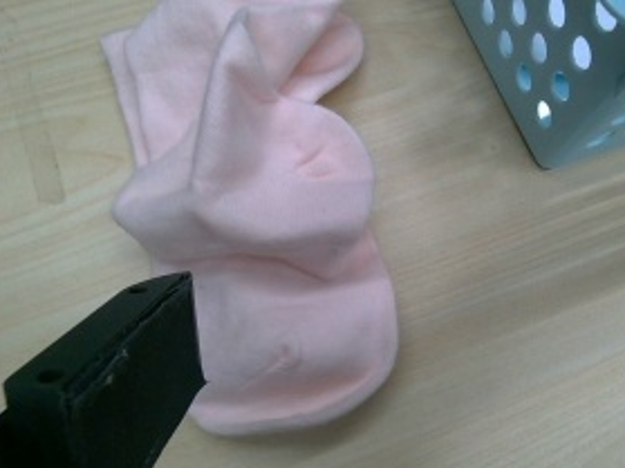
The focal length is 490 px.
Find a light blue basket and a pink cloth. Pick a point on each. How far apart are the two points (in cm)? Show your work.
Light blue basket: at (610, 70), depth ≈ 12.7 cm
Pink cloth: at (245, 200), depth ≈ 14.2 cm
Gap in the image plane ≈ 10.5 cm
Depth gap = 14.2 - 12.7 = 1.5 cm
Distance = √(gap in the image plane² + depth gap²) = √(10.5² + 1.5²) = 10.6 cm
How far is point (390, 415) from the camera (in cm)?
16.1
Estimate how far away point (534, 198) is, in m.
0.182
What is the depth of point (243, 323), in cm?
15.3
